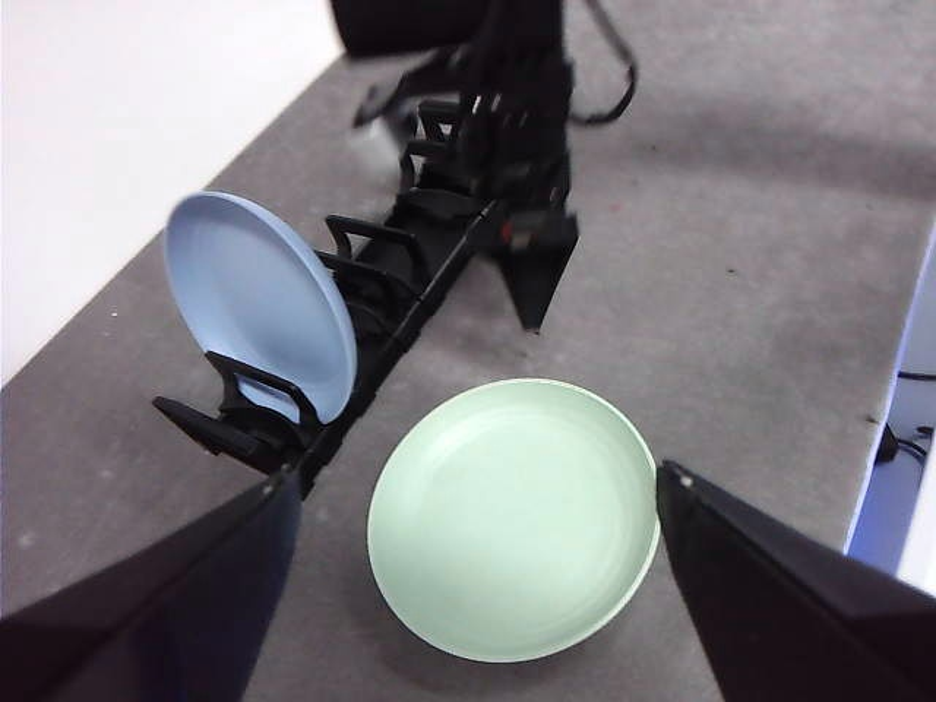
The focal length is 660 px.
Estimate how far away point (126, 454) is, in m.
0.604
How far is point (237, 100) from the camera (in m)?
0.862
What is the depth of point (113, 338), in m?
0.709
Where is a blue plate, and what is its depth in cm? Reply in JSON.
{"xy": [256, 300], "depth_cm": 53.6}
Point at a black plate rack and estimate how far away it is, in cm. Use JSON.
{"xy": [402, 313], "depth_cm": 58.4}
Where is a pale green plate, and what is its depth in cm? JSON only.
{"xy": [512, 515], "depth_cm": 46.5}
